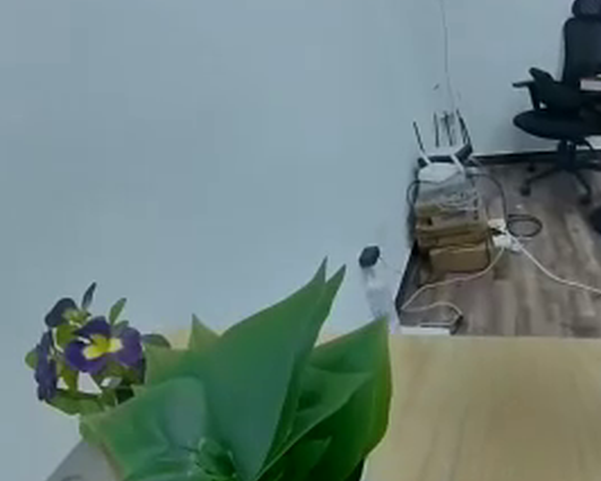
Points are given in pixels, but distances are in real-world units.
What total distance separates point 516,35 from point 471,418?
2.467m

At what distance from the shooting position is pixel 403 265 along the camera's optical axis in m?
1.476

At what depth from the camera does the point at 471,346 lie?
26.0 centimetres

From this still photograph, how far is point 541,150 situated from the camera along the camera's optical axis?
205.8 centimetres

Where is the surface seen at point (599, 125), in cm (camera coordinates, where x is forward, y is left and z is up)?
(146.4, -157.5, 75.5)

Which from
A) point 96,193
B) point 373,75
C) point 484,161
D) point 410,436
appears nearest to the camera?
point 410,436

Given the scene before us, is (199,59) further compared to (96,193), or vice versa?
(199,59)

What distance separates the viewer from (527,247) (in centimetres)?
143.8

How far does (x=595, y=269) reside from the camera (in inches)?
44.82

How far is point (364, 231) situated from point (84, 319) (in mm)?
937

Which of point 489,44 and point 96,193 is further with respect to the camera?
point 489,44

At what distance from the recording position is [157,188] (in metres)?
0.504

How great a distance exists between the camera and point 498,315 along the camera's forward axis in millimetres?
1157

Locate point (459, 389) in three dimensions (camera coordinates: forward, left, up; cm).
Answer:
(22.9, -12.5, -11.5)

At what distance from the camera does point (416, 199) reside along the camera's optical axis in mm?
1558

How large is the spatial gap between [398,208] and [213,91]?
101.8 centimetres

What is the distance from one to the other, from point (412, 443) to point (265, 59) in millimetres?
788
